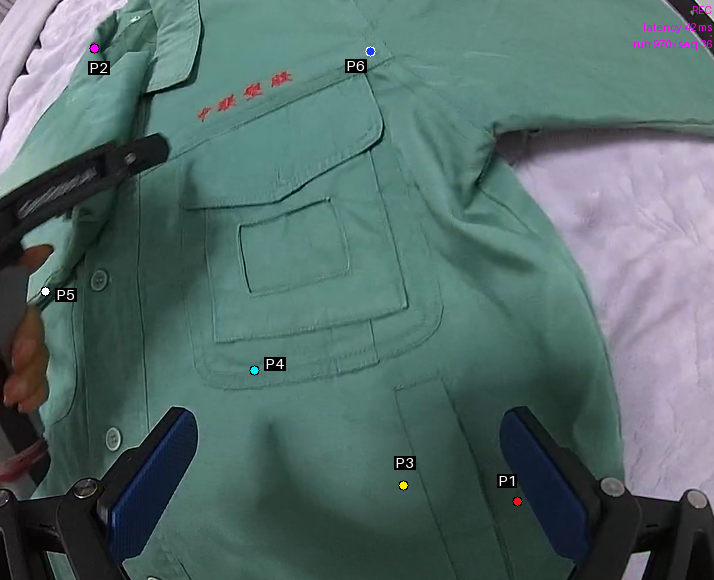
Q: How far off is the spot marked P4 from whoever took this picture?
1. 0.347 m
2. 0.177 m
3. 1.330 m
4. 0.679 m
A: 2
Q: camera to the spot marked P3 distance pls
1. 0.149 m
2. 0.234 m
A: 1
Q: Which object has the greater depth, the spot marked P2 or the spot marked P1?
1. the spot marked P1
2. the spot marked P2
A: 2
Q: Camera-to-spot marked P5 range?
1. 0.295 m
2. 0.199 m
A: 2
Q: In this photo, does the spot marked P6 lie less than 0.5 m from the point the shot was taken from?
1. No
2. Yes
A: 2
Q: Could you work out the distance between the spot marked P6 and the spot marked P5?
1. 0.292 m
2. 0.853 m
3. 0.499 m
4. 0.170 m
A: 1
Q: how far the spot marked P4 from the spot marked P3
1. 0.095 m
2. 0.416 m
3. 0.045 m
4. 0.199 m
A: 1
